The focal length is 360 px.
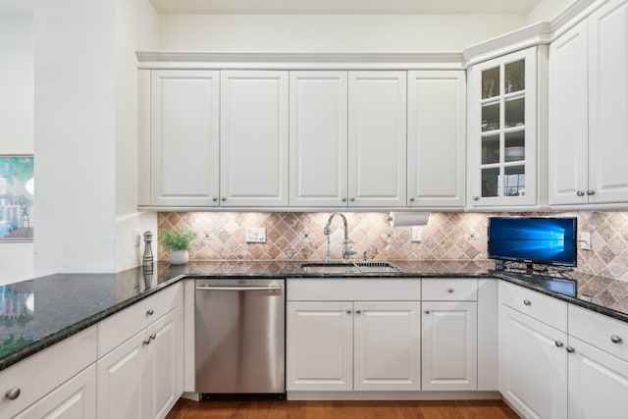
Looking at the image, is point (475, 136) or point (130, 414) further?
point (475, 136)

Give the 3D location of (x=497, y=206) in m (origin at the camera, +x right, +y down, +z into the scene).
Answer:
(1.24, -0.02, 2.48)

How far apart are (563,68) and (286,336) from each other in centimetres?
235

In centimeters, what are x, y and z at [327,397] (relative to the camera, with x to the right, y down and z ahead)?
(9, 126, 244)

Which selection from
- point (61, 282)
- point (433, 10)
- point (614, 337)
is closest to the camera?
point (614, 337)

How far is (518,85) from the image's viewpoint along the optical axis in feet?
7.85

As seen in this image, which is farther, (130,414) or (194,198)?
(194,198)

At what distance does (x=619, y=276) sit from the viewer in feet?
6.86

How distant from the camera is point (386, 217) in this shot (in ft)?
9.61

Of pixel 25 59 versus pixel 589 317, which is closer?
pixel 589 317

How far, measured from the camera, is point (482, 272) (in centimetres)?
242

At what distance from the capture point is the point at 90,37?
7.41 ft

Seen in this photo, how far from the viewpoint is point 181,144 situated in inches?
103

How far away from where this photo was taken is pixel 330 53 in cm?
259

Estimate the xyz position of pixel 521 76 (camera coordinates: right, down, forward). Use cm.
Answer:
(135, -87, 238)

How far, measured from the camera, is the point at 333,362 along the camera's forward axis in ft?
7.77

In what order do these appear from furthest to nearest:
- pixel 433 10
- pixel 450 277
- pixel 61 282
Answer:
pixel 433 10, pixel 450 277, pixel 61 282

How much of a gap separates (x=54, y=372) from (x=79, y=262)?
1246mm

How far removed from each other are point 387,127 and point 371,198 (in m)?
0.53

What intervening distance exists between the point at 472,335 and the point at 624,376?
97 centimetres

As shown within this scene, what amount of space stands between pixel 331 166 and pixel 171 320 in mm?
1446

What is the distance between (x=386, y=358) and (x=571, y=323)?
108cm

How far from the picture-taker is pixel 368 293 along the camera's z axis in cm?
237
